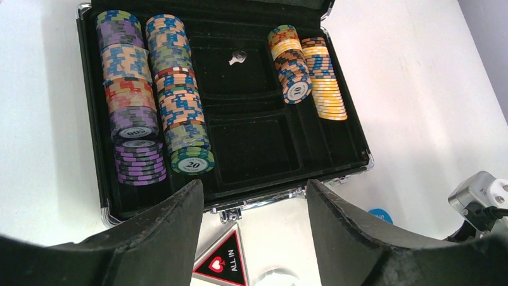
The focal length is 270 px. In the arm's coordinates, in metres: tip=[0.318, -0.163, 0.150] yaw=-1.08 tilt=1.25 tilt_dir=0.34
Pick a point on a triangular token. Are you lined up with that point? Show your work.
Triangular token: pixel (220, 267)
Going straight down, the gripper lands at: (197, 213)
Error right in the picture: about 0.025 m
Error up in the picture: about -0.051 m
Picture right, in the arm's axes = (cos(yaw), sin(yaw)) = (cos(-1.08), sin(-1.08)) = (0.471, -0.882)
Picture up, in the arm's axes = (-sin(yaw), cos(yaw)) = (0.882, 0.471)
Move = error right * picture right + error up * picture up = 0.025 * (0.471, -0.882) + (-0.051) * (0.882, 0.471) = (-0.033, -0.046) m
New position = tip + move = (0.318, -0.163) + (-0.033, -0.046) = (0.285, -0.209) m
Distance to move = sqrt((-0.033)^2 + (-0.046)^2) = 0.057 m
Lined up (within 0.02 m)? 0.057 >= 0.02, so no
